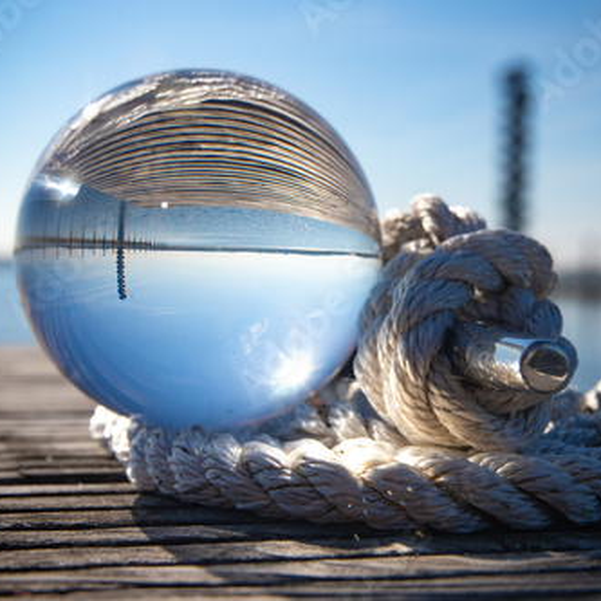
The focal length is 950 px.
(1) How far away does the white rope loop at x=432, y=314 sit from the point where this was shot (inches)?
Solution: About 8.9 inches from the camera.
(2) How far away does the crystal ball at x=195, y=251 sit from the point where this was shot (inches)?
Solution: About 9.1 inches from the camera.
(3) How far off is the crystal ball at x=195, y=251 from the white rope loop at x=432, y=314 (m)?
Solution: Around 0.059 metres.
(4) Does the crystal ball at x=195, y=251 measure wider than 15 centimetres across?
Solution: no
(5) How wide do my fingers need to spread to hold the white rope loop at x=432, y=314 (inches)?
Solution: That'd be about 2.3 inches.
